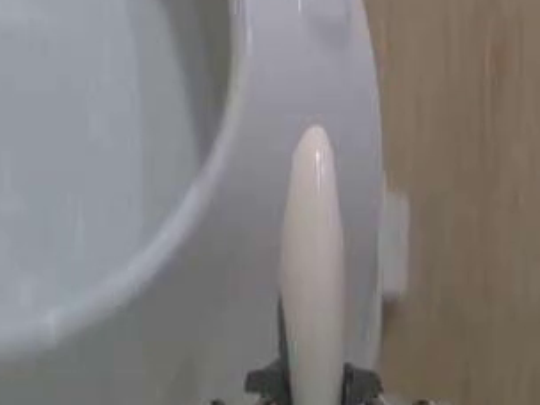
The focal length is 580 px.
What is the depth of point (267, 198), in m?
0.259
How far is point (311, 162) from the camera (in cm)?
19.1
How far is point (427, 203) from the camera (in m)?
0.654
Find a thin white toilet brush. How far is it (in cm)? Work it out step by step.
Location: (309, 288)
Edge pixels: (281, 290), (345, 290)
Span in pixels = 345 - 281 = 64 px
Physical span ≈ 2.0 cm
Distance = focal length * physical span / span in pixels = 580 * 2.0 / 64 = 18.1 cm
